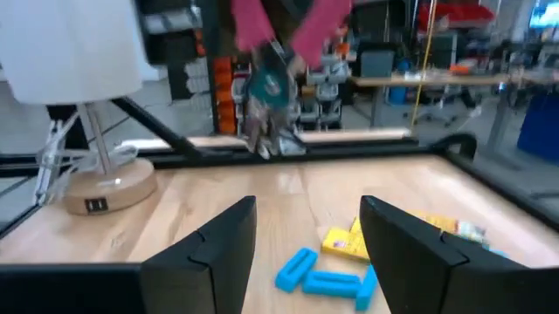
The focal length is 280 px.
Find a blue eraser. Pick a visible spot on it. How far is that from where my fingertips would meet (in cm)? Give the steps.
Where the fingertips would meet: pixel (308, 206), depth ≈ 10.9 cm
Blue eraser: pixel (290, 276), depth ≈ 29.1 cm
Forward = object depth - fingertip depth = 29.1 - 10.9 = 18.2 cm
Right of the fingertips ≈ 0.0 cm
Down from the fingertips ≈ 10.3 cm
Distance = sqrt(forward^2 + right^2 + down^2) = sqrt(18.2^2 + 0.0^2 + 10.3^2) = 20.9 cm
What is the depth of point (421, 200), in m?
0.440
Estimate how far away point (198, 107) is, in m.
2.614
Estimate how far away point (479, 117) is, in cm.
355.4
